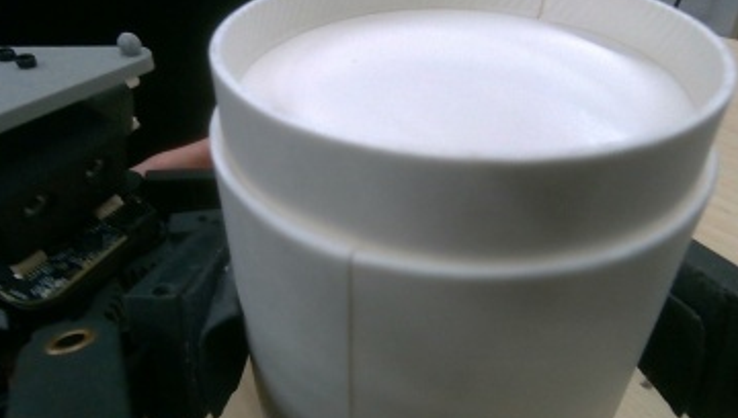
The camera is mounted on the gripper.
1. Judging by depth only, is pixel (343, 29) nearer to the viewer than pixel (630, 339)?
no
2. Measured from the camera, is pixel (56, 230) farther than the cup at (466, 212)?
yes
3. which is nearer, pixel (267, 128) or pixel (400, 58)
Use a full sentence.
Between pixel (267, 128) and pixel (400, 58), the lens is nearest to pixel (267, 128).
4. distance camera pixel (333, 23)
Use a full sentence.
Pixel (333, 23) has a depth from the camera of 0.085 m.
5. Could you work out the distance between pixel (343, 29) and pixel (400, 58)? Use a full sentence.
Taking depth into account, pixel (343, 29) and pixel (400, 58) are 0.014 m apart.
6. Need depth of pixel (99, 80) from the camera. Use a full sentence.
Pixel (99, 80) sits 0.123 m from the camera.
